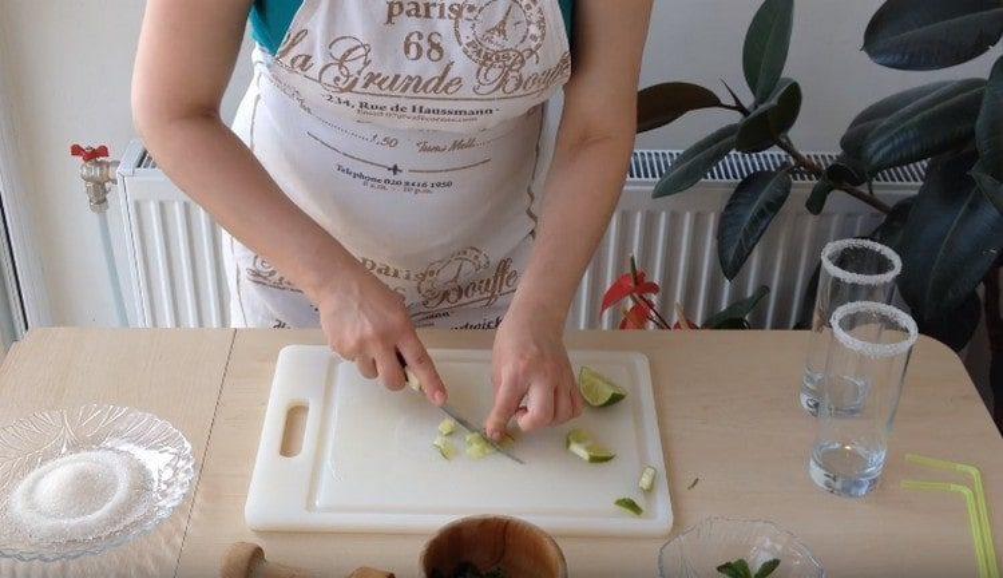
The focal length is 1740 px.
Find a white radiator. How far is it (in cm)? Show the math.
Location: (637, 228)
Edges: (122, 254), (918, 181)
Apparent size = √((918 − 122)² + (254 − 181)²) = 799 px
Physical size ≈ 101.1 cm
Depth = focal length × physical size / apparent size = 1740 × 101.1 / 799 = 220.2 cm
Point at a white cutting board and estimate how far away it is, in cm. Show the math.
Location: (433, 490)
Edges: (261, 450), (662, 462)
Apparent size = √((662 − 261)² + (462 − 450)²) = 401 px
Physical size ≈ 33.3 cm
Depth = focal length × physical size / apparent size = 1740 × 33.3 / 401 = 144.5 cm
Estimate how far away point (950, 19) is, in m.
1.836
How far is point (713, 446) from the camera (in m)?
1.492
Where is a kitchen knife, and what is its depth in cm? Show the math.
Location: (456, 414)
Edges: (397, 360), (524, 464)
Apparent size = √((524 − 397)² + (464 − 360)²) = 164 px
Physical size ≈ 14.0 cm
Depth = focal length × physical size / apparent size = 1740 × 14.0 / 164 = 148.5 cm
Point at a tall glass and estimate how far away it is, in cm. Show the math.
Location: (860, 396)
Edges: (840, 494), (879, 304)
Apparent size = √((879 − 840)² + (494 − 304)²) = 194 px
Physical size ≈ 16.1 cm
Depth = focal length × physical size / apparent size = 1740 × 16.1 / 194 = 144.4 cm
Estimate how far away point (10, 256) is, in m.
2.253
